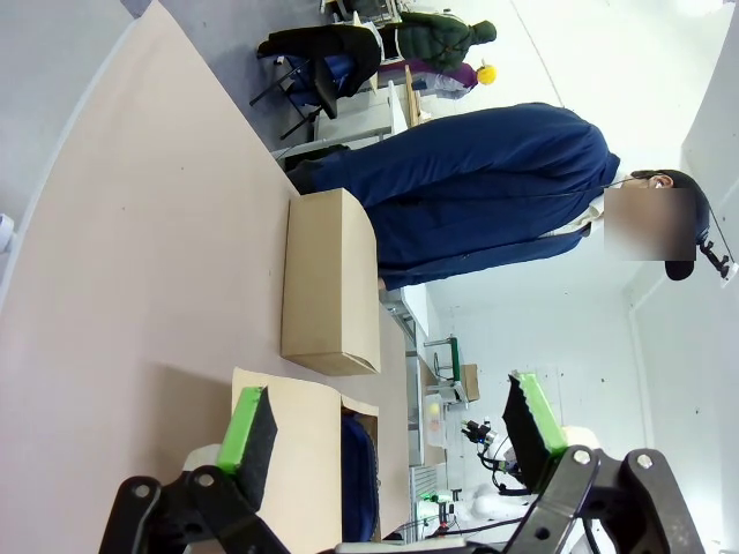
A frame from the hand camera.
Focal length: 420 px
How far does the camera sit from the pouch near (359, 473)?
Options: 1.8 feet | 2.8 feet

1.8 feet

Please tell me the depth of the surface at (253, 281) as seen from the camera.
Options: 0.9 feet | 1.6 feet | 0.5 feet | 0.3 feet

1.6 feet

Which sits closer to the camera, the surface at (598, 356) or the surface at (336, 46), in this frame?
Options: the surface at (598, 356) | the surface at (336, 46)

the surface at (336, 46)

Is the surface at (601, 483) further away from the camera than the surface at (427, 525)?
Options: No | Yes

No

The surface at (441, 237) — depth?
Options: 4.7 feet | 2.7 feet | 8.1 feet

2.7 feet

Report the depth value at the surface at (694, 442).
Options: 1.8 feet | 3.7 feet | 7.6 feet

7.6 feet

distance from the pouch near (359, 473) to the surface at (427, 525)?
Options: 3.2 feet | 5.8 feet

5.8 feet

